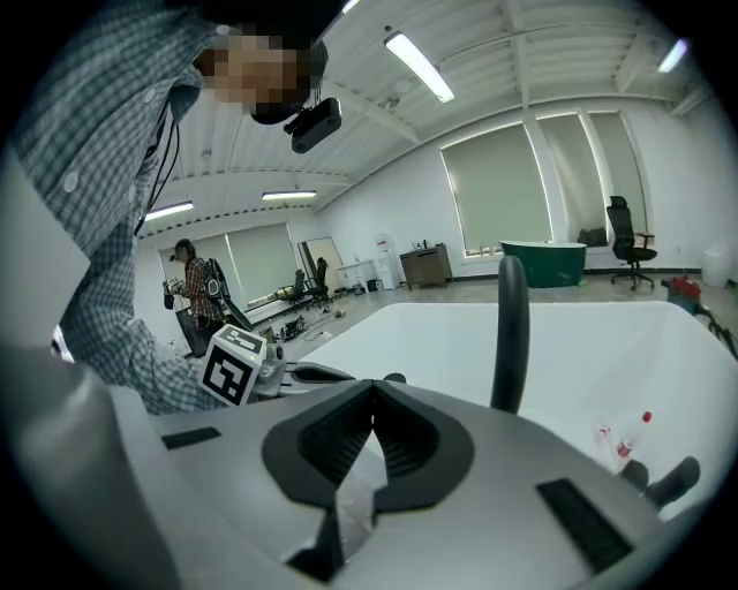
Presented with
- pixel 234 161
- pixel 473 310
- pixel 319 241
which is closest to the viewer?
pixel 473 310

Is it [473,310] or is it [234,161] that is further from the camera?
[234,161]

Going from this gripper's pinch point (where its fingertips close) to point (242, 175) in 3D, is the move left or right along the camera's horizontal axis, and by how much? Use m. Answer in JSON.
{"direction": "left", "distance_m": 2.238}

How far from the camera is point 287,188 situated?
11.618 ft

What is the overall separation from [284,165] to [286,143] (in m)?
0.626

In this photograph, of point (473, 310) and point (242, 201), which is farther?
point (242, 201)

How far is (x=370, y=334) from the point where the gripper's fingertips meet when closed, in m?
0.796

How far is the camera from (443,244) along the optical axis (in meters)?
3.175

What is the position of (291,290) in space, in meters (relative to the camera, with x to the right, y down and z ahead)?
(-2.389, -0.033, 4.787)

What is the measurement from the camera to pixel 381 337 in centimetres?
90.2

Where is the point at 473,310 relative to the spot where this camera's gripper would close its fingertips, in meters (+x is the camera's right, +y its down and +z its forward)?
(0.485, 0.035, 0.649)

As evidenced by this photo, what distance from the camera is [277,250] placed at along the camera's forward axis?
15.512ft

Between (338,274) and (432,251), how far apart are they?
307.9 cm

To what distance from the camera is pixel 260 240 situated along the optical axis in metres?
4.395

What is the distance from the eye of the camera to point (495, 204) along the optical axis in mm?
2528

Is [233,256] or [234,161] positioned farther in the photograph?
[233,256]

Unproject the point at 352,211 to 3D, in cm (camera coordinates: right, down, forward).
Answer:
(-56.3, -221.1, 446.8)

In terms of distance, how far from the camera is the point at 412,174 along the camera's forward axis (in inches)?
125.25

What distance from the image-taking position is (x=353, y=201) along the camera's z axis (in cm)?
432.1

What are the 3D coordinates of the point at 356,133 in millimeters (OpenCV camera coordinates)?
(-266, -2653, 2277)

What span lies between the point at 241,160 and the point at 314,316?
3169 mm

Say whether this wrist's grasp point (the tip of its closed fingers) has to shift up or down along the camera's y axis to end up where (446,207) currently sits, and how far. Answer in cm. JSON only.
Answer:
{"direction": "up", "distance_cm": 170.0}

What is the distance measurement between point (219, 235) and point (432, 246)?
541.6 centimetres

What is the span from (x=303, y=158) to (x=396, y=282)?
129.57 inches

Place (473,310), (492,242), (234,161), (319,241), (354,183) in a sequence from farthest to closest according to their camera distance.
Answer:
1. (319,241)
2. (354,183)
3. (492,242)
4. (234,161)
5. (473,310)

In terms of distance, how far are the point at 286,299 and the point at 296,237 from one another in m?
1.916

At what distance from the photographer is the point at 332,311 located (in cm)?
356.7
